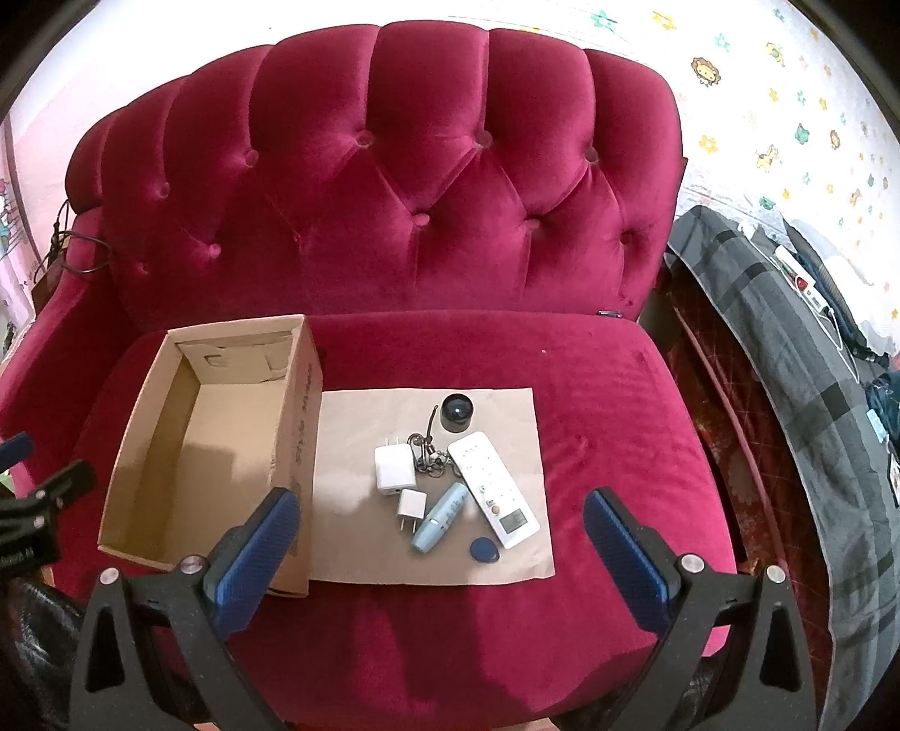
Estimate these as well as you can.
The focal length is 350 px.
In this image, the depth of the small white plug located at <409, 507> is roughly 344 millimetres.
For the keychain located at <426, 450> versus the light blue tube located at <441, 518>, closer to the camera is the light blue tube.
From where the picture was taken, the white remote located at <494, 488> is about 368 millimetres away.
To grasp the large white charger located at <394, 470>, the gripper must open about 42 millimetres.
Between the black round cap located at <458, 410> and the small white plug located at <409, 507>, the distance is 123 millimetres.
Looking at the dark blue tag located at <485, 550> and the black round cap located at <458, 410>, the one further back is the black round cap.
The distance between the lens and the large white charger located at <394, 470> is 365 millimetres.
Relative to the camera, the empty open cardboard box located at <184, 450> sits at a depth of 375 millimetres.
